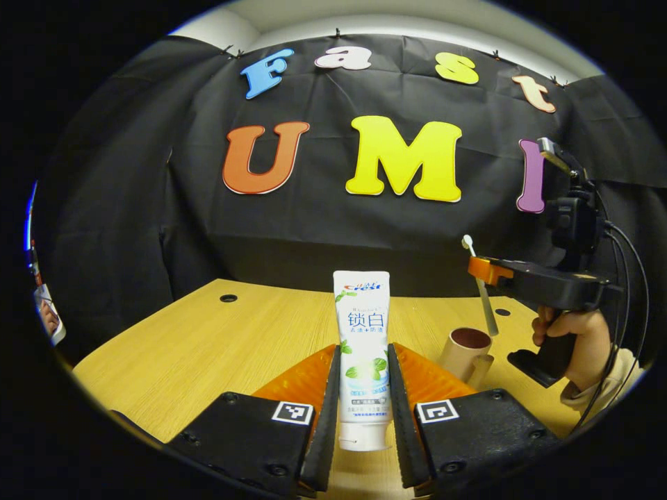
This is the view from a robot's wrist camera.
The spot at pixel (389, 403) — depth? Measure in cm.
Roughly 8.9 cm from the viewpoint.
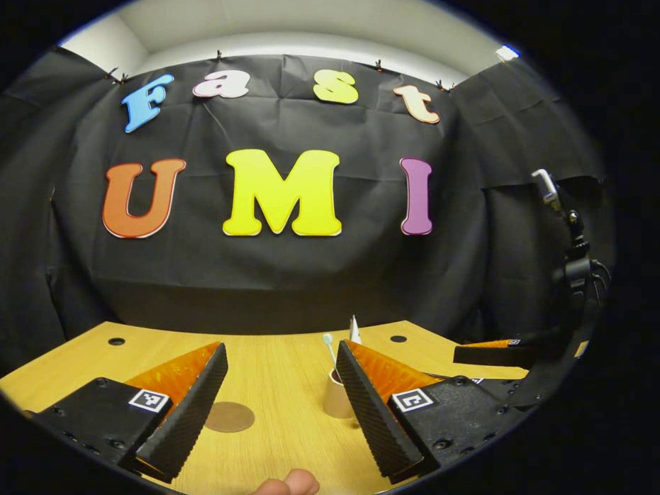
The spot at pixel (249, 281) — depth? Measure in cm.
Roughly 56.8 cm from the viewpoint.
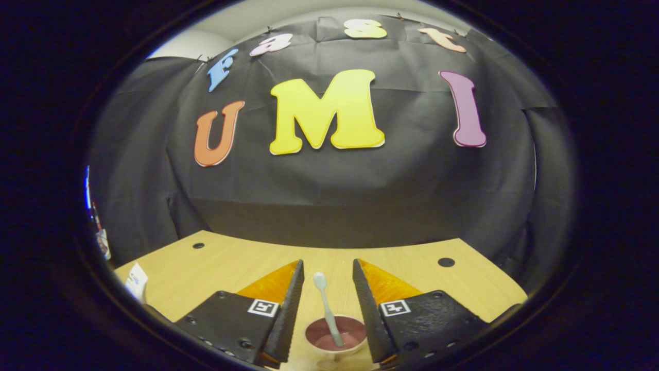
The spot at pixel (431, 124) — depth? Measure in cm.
Roughly 36.7 cm from the viewpoint.
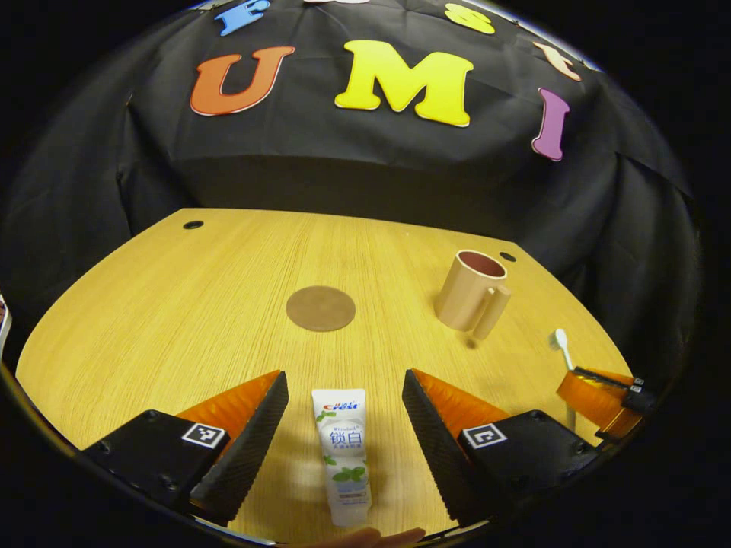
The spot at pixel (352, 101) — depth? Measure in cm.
Roughly 43.3 cm from the viewpoint.
